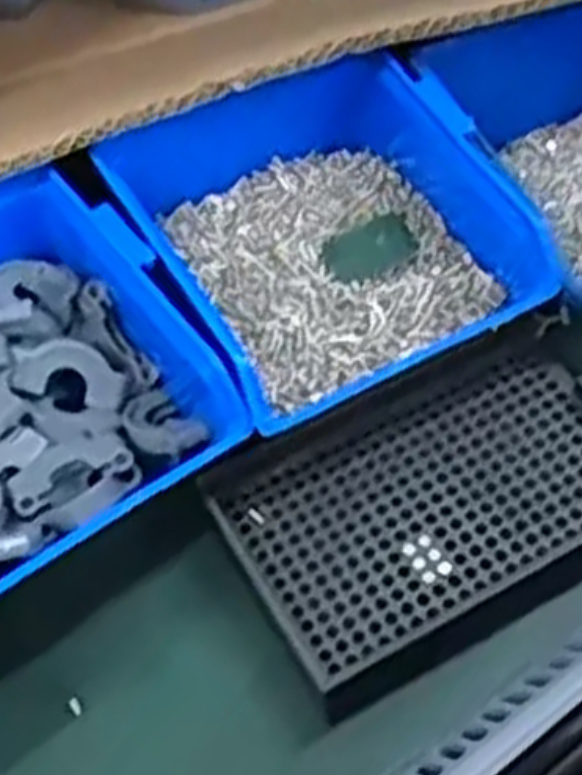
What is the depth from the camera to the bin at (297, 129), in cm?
44.2
